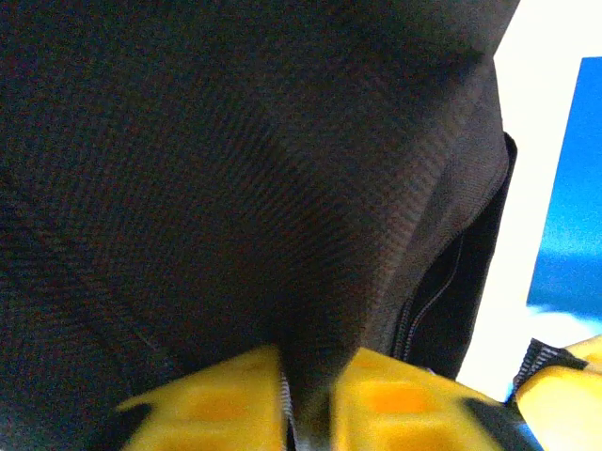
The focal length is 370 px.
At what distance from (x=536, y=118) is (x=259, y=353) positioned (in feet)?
2.156

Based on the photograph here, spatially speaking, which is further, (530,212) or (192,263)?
(530,212)

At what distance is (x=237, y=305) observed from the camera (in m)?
0.090

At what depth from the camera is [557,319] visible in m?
0.614

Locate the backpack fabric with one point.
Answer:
[282, 189]

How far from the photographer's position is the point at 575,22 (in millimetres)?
536

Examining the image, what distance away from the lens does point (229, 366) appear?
0.077 meters

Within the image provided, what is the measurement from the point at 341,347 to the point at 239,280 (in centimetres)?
2.8

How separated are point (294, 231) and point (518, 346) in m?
0.727

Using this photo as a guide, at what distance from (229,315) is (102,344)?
0.096 feet

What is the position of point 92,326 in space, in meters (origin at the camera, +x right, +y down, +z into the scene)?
(-0.047, 0.023, 0.082)

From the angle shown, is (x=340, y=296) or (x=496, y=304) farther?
(x=496, y=304)

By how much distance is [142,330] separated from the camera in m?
0.089

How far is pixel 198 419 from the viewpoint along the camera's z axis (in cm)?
6.0

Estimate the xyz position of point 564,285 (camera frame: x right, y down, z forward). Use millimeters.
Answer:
(431, 102, 600)

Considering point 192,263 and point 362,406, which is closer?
point 362,406

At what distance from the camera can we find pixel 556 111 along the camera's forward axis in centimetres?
56.5

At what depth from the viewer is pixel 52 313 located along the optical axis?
0.246ft
